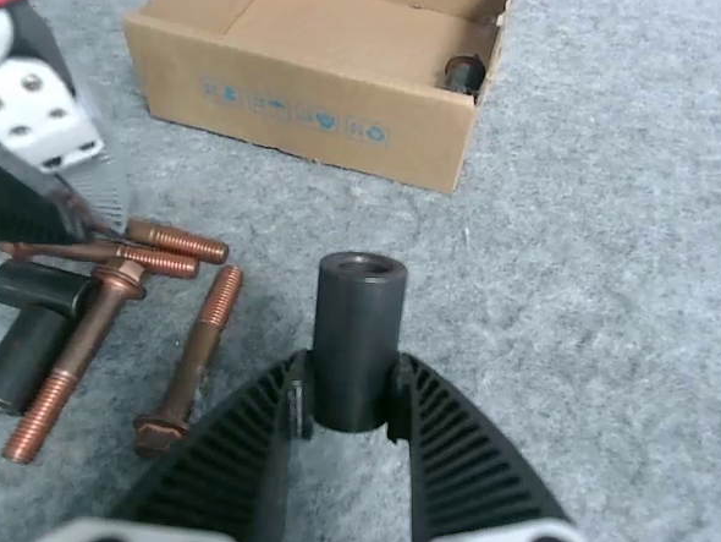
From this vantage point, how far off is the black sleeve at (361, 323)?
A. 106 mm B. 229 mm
A
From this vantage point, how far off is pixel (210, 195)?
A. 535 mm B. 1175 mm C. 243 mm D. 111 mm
C
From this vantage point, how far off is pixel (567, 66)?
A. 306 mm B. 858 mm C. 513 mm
A
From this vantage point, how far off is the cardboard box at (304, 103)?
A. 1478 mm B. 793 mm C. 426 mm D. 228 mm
D
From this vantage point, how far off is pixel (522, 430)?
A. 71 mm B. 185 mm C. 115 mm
B
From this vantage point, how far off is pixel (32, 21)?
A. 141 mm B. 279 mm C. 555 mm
A
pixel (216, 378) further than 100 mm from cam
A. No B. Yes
B
